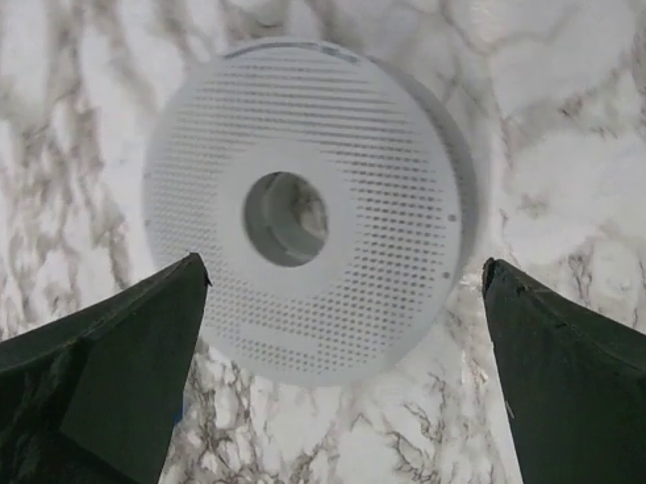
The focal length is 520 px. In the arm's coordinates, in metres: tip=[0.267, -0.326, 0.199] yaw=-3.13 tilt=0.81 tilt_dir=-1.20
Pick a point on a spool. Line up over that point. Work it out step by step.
Spool: at (307, 166)
Where the gripper would land: (434, 216)
Error right in the picture ≈ -0.070 m
Error up in the picture ≈ 0.025 m
Picture right, in the arm's axes = (cos(yaw), sin(yaw)) = (cos(-3.13), sin(-3.13)) = (-1.000, -0.012)
Picture up, in the arm's axes = (-sin(yaw), cos(yaw)) = (0.012, -1.000)
Move = error right * picture right + error up * picture up = -0.070 * (-1.000, -0.012) + 0.025 * (0.012, -1.000) = (0.070, -0.024) m
Goal = tip + move = (0.267, -0.326) + (0.070, -0.024) = (0.337, -0.350) m
Distance to move = sqrt(0.070^2 + (-0.024)^2) = 0.074 m
Already lined up (within 0.02 m)? 0.074 >= 0.02, so no
